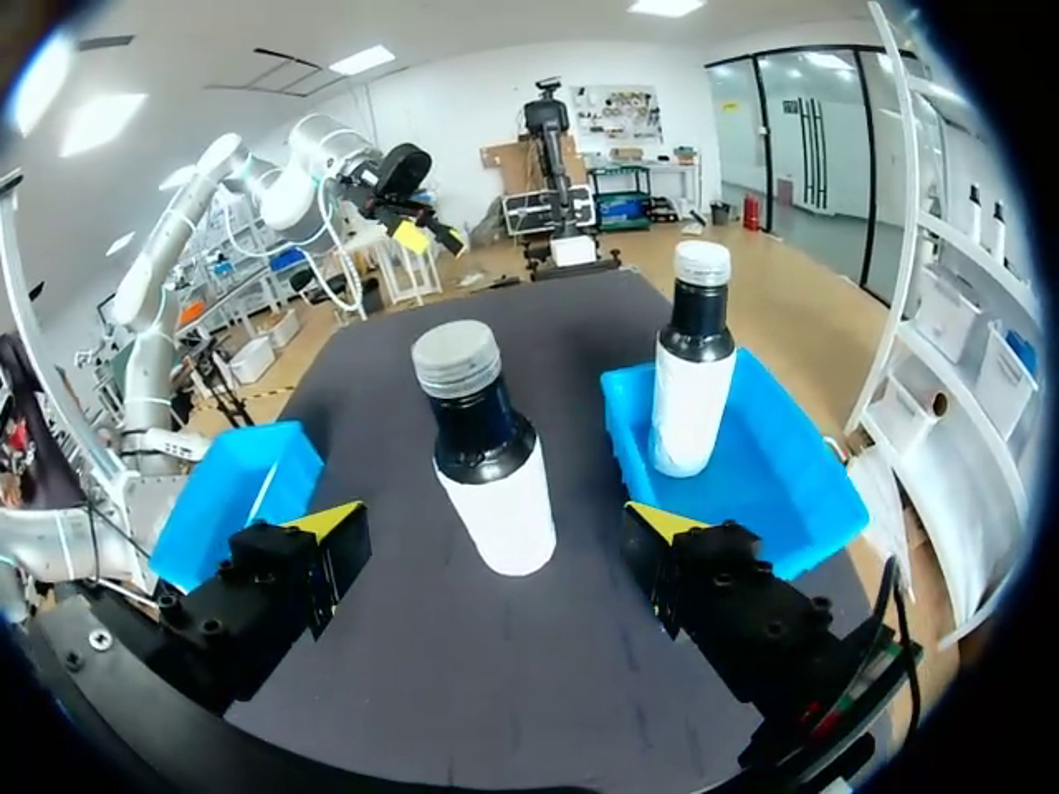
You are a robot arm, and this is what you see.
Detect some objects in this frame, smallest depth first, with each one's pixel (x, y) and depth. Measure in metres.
- black bottle: [487, 457]; 0.176 m
- black bottle: [695, 354]; 0.213 m
- blue plastic tray: [770, 470]; 0.264 m
- white storage bin: [257, 356]; 2.300 m
- white storage bin: [287, 328]; 2.740 m
- red fire extinguisher: [752, 204]; 2.905 m
- white pegboard: [606, 116]; 3.135 m
- cardboard box: [518, 162]; 3.225 m
- blue plastic tray: [292, 257]; 3.593 m

